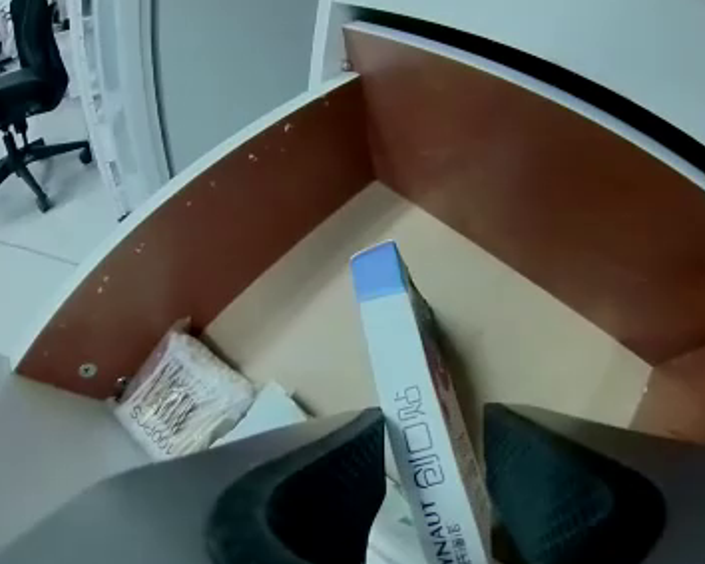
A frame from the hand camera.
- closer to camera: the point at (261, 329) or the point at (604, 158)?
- the point at (604, 158)
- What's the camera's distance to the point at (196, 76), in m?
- 0.416 m
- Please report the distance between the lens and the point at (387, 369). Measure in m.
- 0.103 m
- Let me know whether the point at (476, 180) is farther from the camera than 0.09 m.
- yes
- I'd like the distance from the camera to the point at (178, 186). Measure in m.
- 0.155 m
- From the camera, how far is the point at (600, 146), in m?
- 0.091 m
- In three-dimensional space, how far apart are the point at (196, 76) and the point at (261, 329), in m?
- 0.451 m
